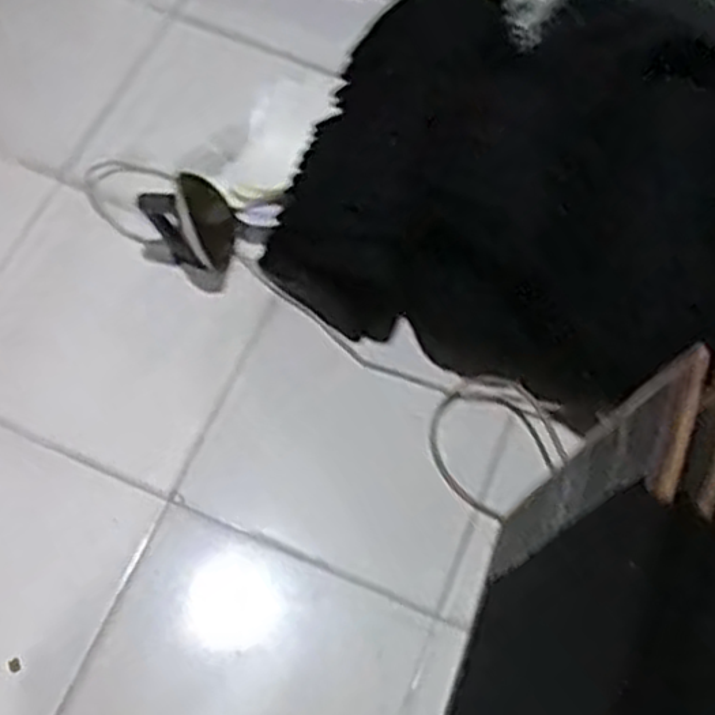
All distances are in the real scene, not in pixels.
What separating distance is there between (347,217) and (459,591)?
565 mm

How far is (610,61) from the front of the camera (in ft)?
4.944

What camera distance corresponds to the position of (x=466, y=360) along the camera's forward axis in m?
1.496

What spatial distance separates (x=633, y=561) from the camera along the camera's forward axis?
43.08 inches

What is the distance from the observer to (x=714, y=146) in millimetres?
1524

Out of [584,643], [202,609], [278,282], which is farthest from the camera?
[278,282]

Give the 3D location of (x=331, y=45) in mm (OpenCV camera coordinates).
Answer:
(-48, -571, 1774)

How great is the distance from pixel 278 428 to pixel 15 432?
388 millimetres

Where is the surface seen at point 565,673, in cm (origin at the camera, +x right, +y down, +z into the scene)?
(23.2, 35.3, 107.6)

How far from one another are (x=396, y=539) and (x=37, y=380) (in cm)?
58.4

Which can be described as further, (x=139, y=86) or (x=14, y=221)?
(x=139, y=86)

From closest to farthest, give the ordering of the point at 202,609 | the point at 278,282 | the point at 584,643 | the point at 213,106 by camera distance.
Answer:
the point at 584,643 → the point at 202,609 → the point at 278,282 → the point at 213,106

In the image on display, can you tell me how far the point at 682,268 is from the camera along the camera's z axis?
1.497 m

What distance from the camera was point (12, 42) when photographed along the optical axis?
66.44 inches

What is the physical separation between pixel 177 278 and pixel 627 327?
690 mm

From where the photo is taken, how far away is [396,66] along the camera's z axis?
1.405m

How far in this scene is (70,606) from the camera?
129.0 cm

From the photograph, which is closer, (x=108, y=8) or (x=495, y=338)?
(x=495, y=338)

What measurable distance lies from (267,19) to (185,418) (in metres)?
0.822

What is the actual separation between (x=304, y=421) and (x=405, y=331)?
215 mm

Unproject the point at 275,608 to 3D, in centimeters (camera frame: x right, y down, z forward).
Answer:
(-11.3, 34.5, 131.8)

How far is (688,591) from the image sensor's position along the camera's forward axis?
1.032m

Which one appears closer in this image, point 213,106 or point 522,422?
point 522,422
